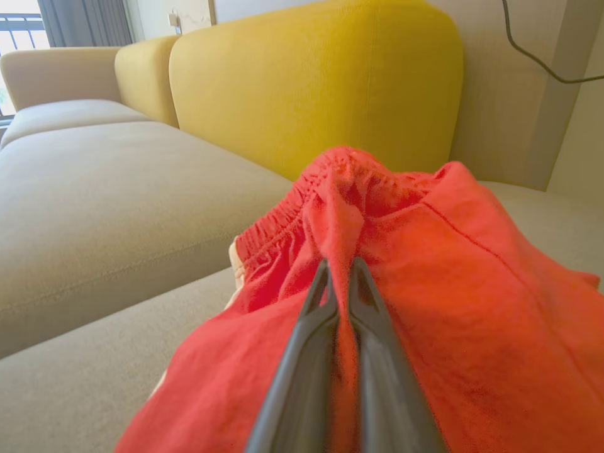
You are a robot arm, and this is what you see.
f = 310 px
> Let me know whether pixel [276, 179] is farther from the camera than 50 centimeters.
yes
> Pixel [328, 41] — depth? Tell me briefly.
The picture puts pixel [328, 41] at a depth of 51 centimeters.
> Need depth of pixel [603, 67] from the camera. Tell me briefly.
The range from the camera to pixel [603, 67] is 54 centimeters.
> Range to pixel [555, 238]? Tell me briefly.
Pixel [555, 238] appears at a camera distance of 35 centimeters.
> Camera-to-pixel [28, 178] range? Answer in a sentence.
From where the picture was taken, pixel [28, 178] is about 71 centimeters away.
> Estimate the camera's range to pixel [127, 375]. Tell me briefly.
In camera coordinates, pixel [127, 375] has a depth of 23 centimeters.
